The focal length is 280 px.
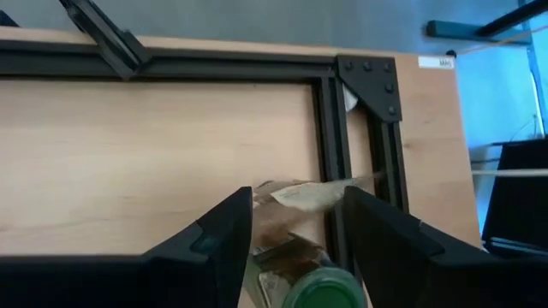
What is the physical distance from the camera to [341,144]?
24.3 centimetres

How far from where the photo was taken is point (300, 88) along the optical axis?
25.6 centimetres

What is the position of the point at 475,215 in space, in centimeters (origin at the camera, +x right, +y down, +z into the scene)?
(21.9, 6.7, 30.0)

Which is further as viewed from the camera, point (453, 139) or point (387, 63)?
point (453, 139)

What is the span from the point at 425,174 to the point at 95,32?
1.022ft

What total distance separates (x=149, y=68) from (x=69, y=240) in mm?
134

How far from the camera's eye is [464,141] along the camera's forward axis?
1.011 feet

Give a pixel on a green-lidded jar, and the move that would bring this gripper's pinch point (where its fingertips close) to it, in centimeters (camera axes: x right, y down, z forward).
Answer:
(318, 289), offset (1.0, 4.4, 1.9)

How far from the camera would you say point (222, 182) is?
0.744ft

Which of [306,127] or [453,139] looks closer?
[306,127]

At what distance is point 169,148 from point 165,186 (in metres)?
0.03

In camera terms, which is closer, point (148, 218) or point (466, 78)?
point (148, 218)

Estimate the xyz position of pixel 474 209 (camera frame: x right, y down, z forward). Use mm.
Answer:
(218, 60, 300)

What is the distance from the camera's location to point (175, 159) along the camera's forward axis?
218 mm

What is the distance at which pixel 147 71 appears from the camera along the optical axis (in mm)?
203

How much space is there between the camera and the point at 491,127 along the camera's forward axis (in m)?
1.71

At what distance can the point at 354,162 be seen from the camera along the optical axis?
10.20 inches

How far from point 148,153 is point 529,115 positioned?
2.40m
